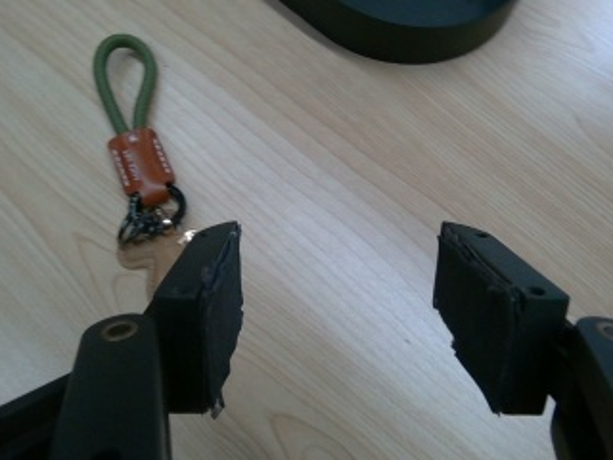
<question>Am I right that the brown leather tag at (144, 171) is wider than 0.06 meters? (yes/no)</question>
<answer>no</answer>
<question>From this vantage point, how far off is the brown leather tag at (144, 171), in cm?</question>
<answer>20.7 centimeters</answer>
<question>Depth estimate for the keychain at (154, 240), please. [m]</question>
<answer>0.202 meters</answer>
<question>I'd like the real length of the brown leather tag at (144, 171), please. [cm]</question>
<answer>4.0 centimeters</answer>
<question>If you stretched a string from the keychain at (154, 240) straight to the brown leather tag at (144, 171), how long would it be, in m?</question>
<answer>0.035 meters</answer>
